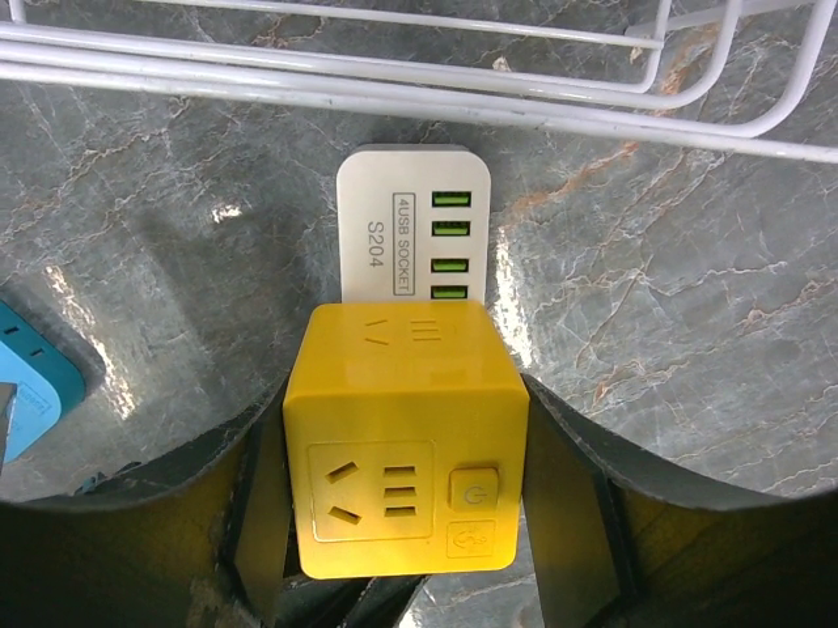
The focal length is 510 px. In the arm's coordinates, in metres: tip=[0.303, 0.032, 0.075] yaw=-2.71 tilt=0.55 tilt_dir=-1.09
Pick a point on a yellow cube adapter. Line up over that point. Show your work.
Yellow cube adapter: pixel (406, 408)
Going straight down, the gripper lands at: (410, 386)
Error right in the image ≈ 0.001 m
Error up in the image ≈ 0.009 m (measured parallel to the ground, though from here the point appears below the landing spot)
Image right, in the arm's axes = (cos(yaw), sin(yaw)) = (cos(-2.71), sin(-2.71)) = (-0.908, -0.418)
Image up, in the arm's axes = (-sin(yaw), cos(yaw)) = (0.418, -0.908)
Move = error right × image right + error up × image up = 0.001 × (-0.908, -0.418) + 0.009 × (0.418, -0.908) = (0.003, -0.009) m
New position = tip + move = (0.303, 0.032) + (0.003, -0.009) = (0.306, 0.023) m
Length of the move = √(0.003² + (-0.009)²) = 0.009 m
Already lined up (within 0.02 m)? 0.009 < 0.02, so yes
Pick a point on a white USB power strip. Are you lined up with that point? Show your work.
White USB power strip: pixel (411, 202)
Going straight down, the gripper lands at: (410, 386)
Error right in the image ≈ 0.000 m
Error up in the image ≈ 0.050 m
Image right, in the arm's axes = (cos(yaw), sin(yaw)) = (cos(-2.71), sin(-2.71)) = (-0.908, -0.418)
Image up, in the arm's axes = (-sin(yaw), cos(yaw)) = (0.418, -0.908)
Move = error right × image right + error up × image up = 0.000 × (-0.908, -0.418) + 0.050 × (0.418, -0.908) = (0.021, -0.045) m
New position = tip + move = (0.303, 0.032) + (0.021, -0.045) = (0.324, -0.013) m
Length of the move = √(0.021² + (-0.045)²) = 0.050 m
Lined up (within 0.02 m)? 0.050 ≥ 0.02, so no
